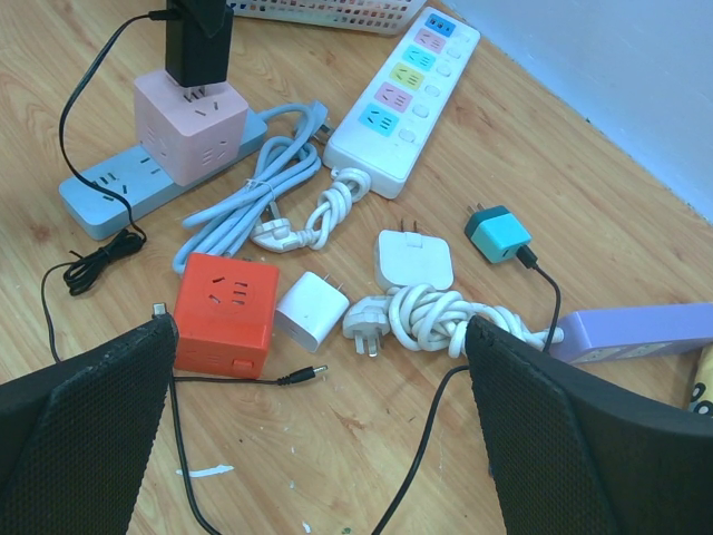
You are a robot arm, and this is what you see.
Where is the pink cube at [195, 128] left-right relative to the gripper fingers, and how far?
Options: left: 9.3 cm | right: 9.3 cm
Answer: left: 9.3 cm
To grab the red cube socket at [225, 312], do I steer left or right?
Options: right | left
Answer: left
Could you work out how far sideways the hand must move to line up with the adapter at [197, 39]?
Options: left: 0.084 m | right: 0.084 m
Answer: left: 0.084 m
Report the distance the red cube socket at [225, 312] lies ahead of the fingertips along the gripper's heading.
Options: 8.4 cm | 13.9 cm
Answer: 8.4 cm
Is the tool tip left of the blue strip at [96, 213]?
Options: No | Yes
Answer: No
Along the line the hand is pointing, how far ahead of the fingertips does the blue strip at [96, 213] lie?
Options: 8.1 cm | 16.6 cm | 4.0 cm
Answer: 16.6 cm
